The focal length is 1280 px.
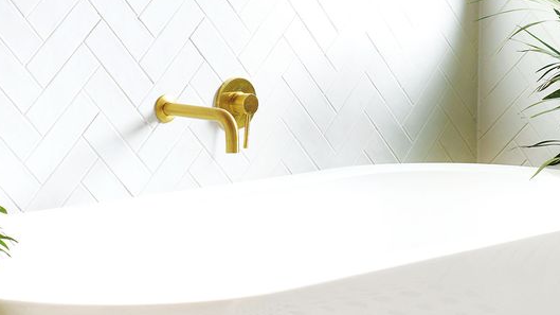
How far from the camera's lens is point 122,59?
9.79 feet

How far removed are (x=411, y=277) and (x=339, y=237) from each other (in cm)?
89

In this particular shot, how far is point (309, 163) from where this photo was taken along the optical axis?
3454 millimetres

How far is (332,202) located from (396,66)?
1.82 ft

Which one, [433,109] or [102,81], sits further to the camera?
[433,109]

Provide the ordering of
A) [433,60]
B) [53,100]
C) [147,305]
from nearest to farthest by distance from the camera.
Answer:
1. [147,305]
2. [53,100]
3. [433,60]

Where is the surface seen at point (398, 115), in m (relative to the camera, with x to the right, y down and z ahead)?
(0.34, -0.12, 3.67)

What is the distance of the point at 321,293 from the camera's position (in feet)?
7.38

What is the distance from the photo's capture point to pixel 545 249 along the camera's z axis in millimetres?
2697

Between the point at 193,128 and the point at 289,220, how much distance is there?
0.33 meters

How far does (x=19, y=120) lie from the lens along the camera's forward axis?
2809 millimetres

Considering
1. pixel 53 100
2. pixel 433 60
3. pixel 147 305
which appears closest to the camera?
pixel 147 305

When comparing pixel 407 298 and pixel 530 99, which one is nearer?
pixel 407 298

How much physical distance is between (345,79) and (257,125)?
33 cm

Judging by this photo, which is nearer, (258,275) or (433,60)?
(258,275)

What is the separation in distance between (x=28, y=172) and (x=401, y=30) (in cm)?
127

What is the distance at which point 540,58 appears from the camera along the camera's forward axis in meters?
3.72

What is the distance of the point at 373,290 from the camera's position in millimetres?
2339

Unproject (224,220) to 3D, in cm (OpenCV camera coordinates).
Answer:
(-13, 15, 305)

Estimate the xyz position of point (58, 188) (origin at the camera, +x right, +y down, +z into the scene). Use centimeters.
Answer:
(-50, 7, 290)

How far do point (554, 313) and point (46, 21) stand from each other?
4.19ft

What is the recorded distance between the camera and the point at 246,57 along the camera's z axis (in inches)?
128

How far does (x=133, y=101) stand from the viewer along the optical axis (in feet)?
9.91
